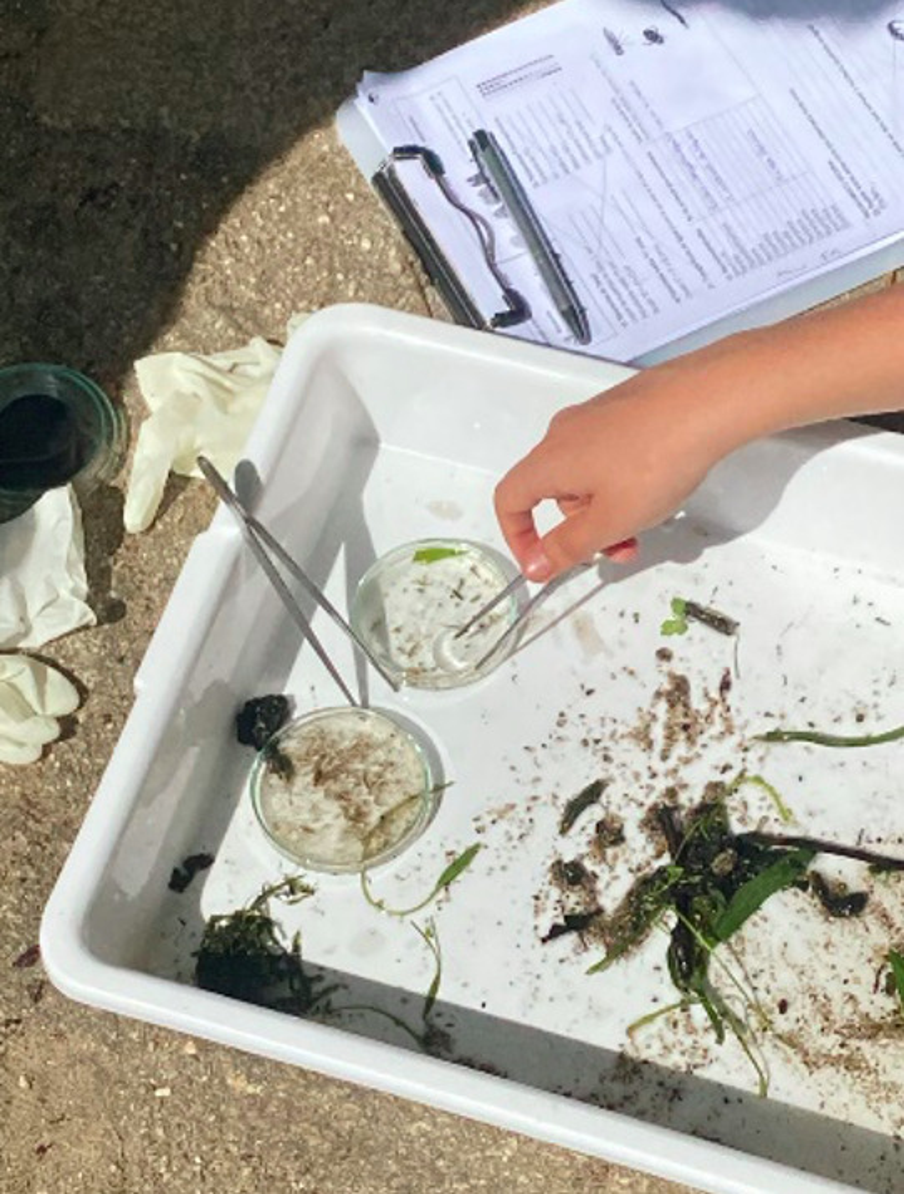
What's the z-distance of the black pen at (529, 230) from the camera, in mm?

1355 millimetres

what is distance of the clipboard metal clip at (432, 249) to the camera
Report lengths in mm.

1364 millimetres

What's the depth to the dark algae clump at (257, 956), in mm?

1211 millimetres

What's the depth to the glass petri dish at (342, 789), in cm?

124.8 centimetres

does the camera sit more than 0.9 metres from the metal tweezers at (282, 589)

yes

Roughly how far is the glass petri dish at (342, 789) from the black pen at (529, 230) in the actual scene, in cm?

33.8 centimetres

